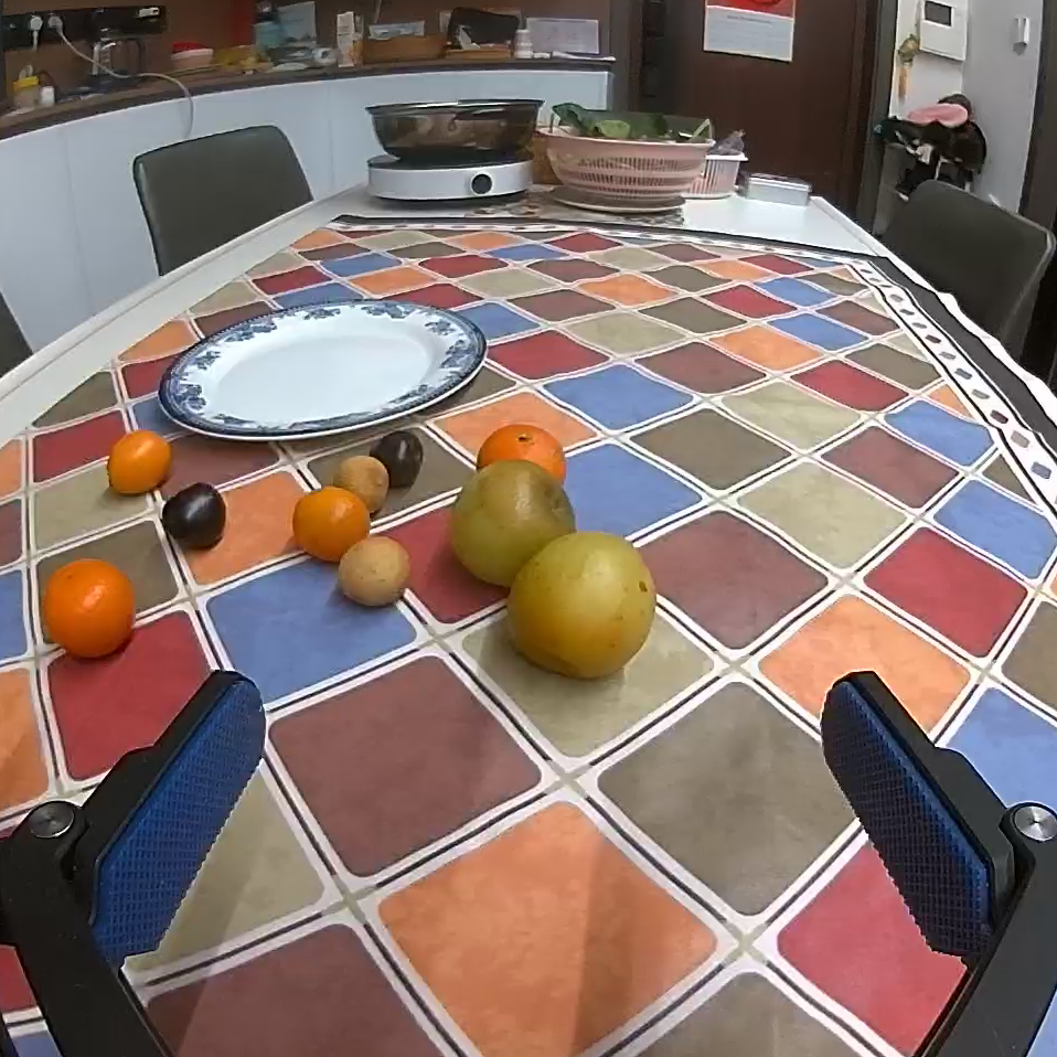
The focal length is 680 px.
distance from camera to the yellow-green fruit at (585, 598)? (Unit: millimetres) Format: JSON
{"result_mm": 206}

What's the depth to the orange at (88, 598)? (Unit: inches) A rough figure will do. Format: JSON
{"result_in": 8}

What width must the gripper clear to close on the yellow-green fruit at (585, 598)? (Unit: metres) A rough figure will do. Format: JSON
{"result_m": 0.05}

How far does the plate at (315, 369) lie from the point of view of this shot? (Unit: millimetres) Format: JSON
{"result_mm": 434}

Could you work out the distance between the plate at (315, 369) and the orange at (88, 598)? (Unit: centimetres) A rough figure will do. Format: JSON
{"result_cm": 25}

